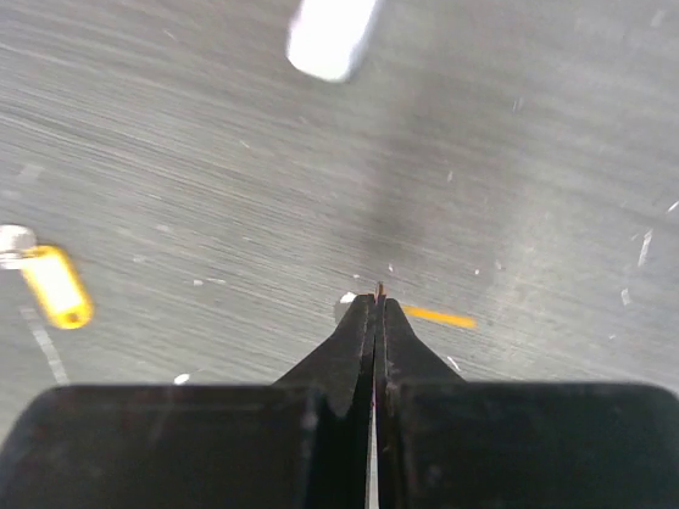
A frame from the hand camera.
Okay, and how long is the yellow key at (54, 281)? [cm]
Looks like 4.9 cm.
